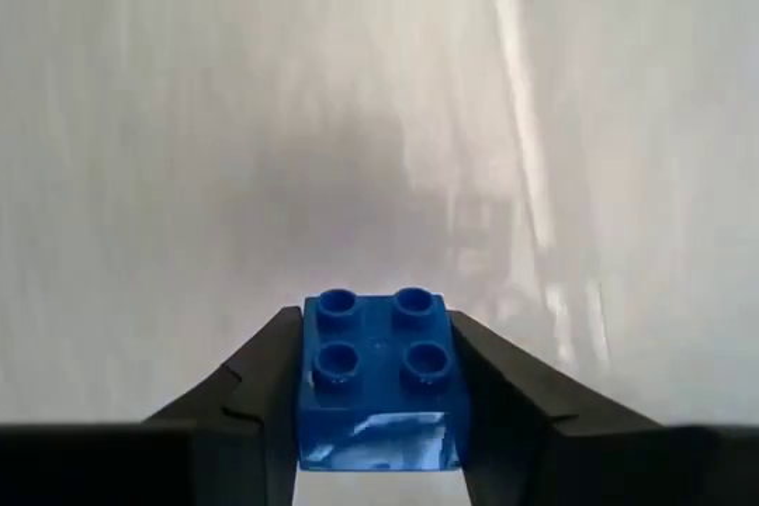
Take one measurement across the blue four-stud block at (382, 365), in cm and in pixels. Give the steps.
True size ≈ 3.4 cm
Edges: (382, 295), (382, 471)
Size in pixels = 471 - 295 = 176 px
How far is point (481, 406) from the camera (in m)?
0.08
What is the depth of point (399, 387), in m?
0.08
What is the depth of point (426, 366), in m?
0.08
